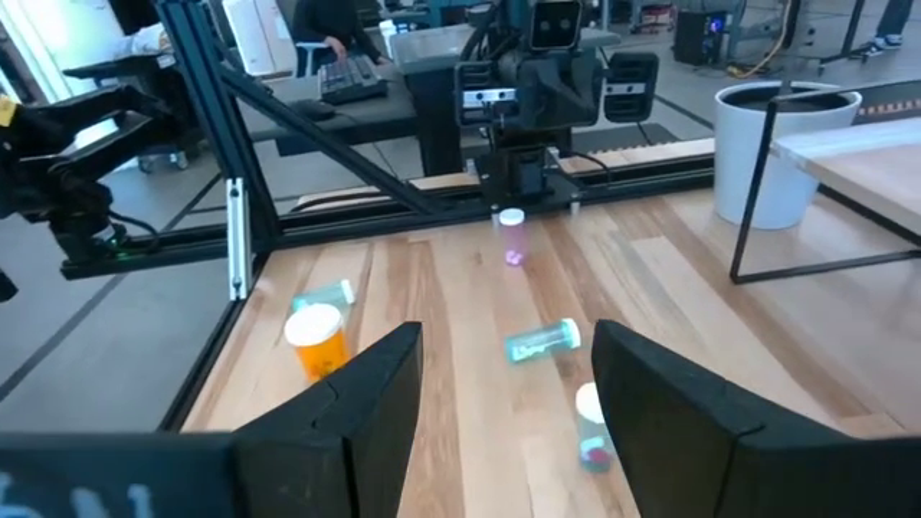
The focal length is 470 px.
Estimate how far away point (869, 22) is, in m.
3.974
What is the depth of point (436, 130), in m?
0.984
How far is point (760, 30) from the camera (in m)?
4.333
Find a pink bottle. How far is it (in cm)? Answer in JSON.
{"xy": [513, 215], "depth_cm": 51.3}
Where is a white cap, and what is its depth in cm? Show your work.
Pixel: (314, 323)
Edges: (287, 337), (339, 312)
Span in the image = √((339 − 287)² + (337 − 312)²) = 58 px
Physical span ≈ 4.5 cm
Distance from the camera = focal length × physical span ÷ span in the image = 470 × 4.5 ÷ 58 = 36.5 cm
